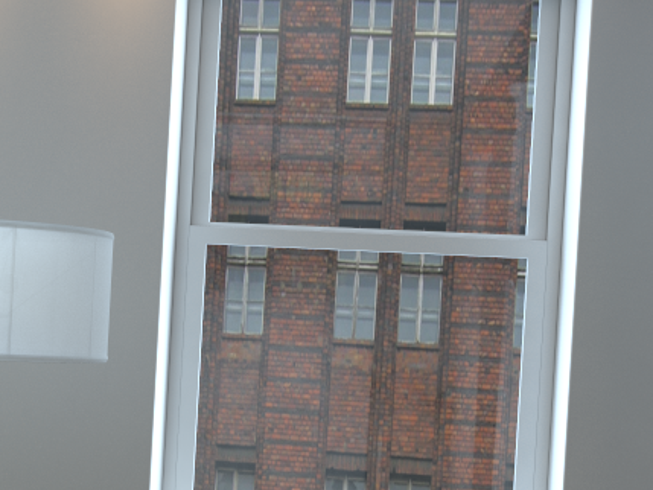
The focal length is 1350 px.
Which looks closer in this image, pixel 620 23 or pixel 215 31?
pixel 620 23

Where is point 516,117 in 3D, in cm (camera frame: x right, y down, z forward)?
(68, -45, 506)

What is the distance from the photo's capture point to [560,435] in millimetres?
4721

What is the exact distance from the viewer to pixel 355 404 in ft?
16.3

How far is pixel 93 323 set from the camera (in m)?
3.66

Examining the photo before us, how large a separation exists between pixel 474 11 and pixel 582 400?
1.48 meters

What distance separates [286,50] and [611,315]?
152cm

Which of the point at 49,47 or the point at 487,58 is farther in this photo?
the point at 487,58

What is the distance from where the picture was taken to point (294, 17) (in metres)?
5.10

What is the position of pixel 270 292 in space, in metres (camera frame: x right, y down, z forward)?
(-0.21, 0.18, 5.00)

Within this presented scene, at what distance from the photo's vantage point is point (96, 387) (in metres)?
4.65

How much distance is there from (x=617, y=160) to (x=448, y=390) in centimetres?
100

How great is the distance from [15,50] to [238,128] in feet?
2.87

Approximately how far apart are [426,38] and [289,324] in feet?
3.79

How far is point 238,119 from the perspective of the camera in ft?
16.7

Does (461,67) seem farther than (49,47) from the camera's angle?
Yes

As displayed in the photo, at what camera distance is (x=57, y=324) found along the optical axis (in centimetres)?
354

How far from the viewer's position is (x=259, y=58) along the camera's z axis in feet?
16.7

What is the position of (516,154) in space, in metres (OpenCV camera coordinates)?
(0.68, -0.32, 5.06)

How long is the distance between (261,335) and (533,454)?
3.50 ft

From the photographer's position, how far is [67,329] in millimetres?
3564
